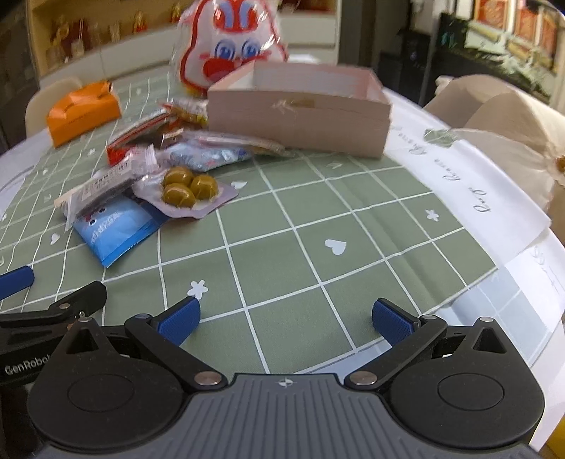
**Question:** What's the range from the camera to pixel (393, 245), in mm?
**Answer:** 181

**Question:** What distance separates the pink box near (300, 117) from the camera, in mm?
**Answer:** 246

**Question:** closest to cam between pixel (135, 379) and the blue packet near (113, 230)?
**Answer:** pixel (135, 379)

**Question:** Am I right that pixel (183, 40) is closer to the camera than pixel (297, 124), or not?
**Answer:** no

